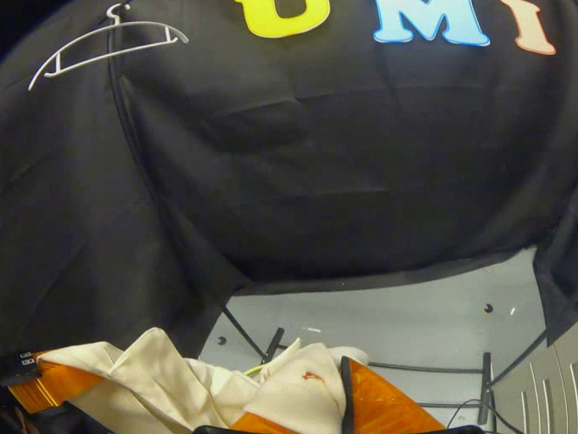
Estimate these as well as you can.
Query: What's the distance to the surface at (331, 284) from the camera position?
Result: 48.3 inches.
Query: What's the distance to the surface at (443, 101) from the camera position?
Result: 25.8 inches.
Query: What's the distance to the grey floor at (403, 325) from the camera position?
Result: 37.0 inches.
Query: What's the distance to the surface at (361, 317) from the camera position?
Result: 41.1 inches.
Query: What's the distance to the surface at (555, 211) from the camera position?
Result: 30.4 inches.
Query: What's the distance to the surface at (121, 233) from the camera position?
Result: 33.7 inches.
